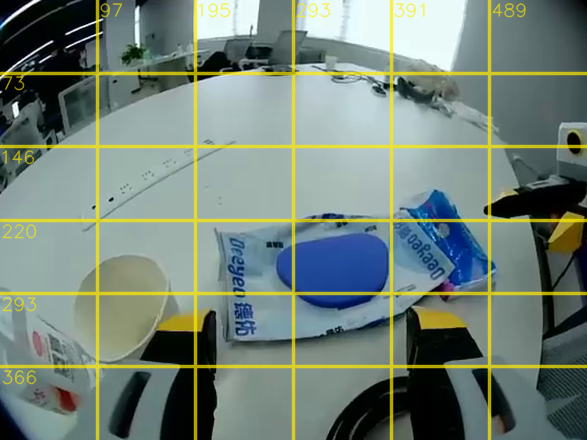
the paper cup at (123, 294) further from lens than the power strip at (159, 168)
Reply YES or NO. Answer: NO
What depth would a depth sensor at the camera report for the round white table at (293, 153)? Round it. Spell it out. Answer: thirty-seven centimetres
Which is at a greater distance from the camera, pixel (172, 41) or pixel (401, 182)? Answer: pixel (172, 41)
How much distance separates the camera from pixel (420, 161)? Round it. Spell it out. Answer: thirty-nine centimetres
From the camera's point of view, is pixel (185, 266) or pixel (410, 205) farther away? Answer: pixel (410, 205)
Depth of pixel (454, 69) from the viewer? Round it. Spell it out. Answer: one hundred thirty-three centimetres
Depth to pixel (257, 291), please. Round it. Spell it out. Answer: nineteen centimetres
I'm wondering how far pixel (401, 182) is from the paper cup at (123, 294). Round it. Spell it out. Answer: thirty-seven centimetres
